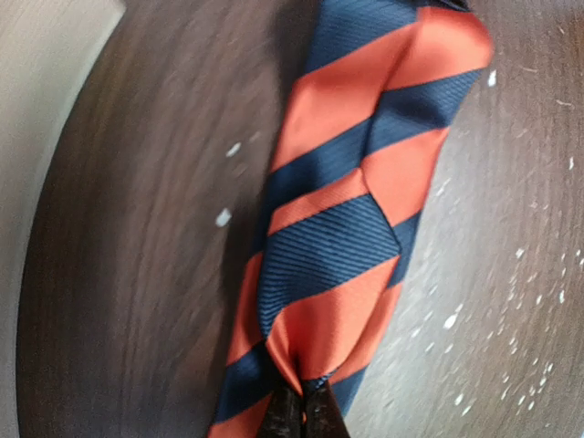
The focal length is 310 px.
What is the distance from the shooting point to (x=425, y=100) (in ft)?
0.276

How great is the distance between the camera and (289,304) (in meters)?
0.078

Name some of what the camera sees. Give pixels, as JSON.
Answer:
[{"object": "tie", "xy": [347, 210]}]

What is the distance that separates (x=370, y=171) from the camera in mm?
90

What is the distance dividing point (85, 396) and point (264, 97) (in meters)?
0.131

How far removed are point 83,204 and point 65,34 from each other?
0.190ft

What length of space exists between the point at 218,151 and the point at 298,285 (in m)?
0.049

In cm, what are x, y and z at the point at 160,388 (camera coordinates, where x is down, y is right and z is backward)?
(5.7, -5.0, -9.2)

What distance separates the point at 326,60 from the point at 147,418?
0.462 ft

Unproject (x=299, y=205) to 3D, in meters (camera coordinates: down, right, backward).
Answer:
(-0.005, 0.000, -0.075)

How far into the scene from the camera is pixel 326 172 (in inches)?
3.54

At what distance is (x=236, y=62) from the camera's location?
0.092 metres

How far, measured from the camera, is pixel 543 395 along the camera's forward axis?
11.6cm

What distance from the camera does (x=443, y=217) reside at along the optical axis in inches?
4.05

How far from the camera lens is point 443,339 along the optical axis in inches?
4.13

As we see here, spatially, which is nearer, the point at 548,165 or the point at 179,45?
the point at 179,45

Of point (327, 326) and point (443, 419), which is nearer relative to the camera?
point (327, 326)
